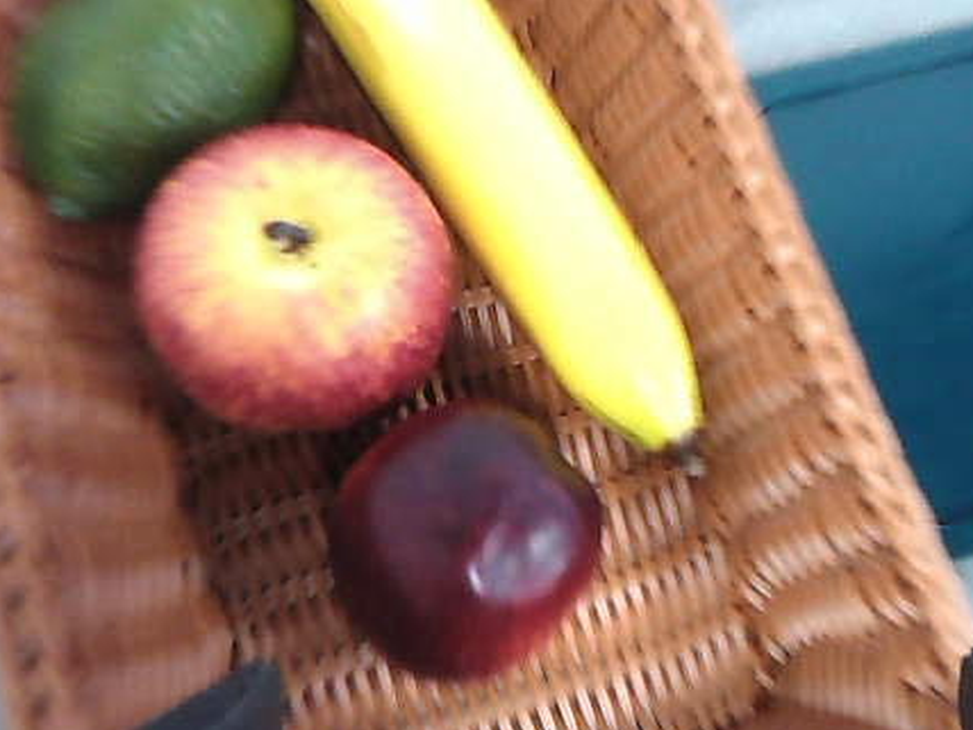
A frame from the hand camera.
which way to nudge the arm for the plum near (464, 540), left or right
Pretty sure it's left.

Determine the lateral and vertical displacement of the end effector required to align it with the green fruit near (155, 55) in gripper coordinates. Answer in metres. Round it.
The gripper should go 0.11 m left and 0.07 m up.

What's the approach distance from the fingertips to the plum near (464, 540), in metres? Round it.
About 0.09 m.

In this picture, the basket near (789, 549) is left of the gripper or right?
Looks like right.

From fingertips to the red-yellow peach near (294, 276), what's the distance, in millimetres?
Something like 136 mm.

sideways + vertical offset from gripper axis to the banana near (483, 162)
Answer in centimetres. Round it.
To line the gripper up with the banana near (483, 162) in its own frame, it should move 4 cm left and 4 cm up.

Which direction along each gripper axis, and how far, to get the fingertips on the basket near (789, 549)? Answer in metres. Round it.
In the gripper's own frame, the offset from the fingertips to the basket near (789, 549) is 0.04 m right, 0.05 m down and 0.13 m forward.

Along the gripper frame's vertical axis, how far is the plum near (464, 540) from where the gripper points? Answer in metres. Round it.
The up/down offset of the plum near (464, 540) from the tool axis, in gripper coordinates, is 0.03 m down.

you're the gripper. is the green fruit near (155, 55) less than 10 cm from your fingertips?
Nope.

